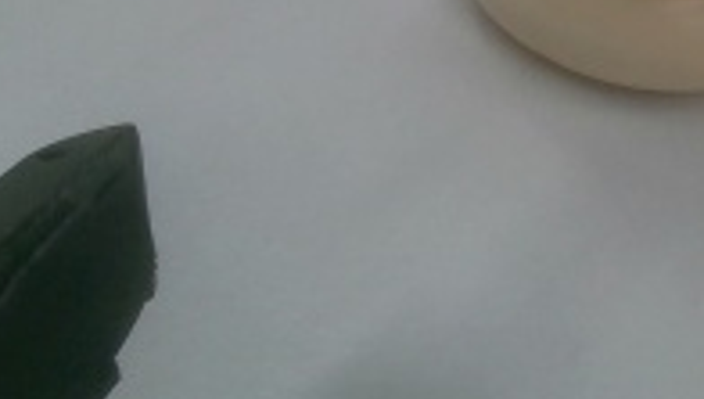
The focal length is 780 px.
From the viewpoint of this photo, the spot at (335, 257) is 6 in away.
From the spot at (411, 361) to the spot at (278, 12) it is 4 in.
The spot at (307, 213) is at a depth of 7 in.
Relative to the camera, the spot at (368, 213) sits at a depth of 7 in.
Of the spot at (278, 12) and the spot at (633, 375), the one with the larger depth is the spot at (278, 12).
Between the spot at (206, 318) and the spot at (335, 257), the distance is 1 in.
